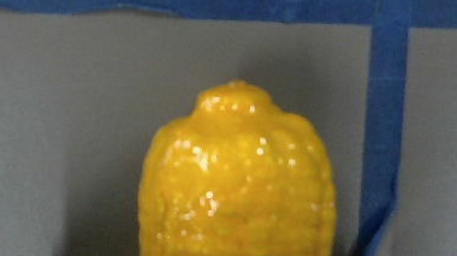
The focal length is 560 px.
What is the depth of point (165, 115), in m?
0.15
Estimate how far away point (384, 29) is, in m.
0.15
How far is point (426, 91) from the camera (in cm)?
14.7
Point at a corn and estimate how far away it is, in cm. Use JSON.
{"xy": [237, 234], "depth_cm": 11.4}
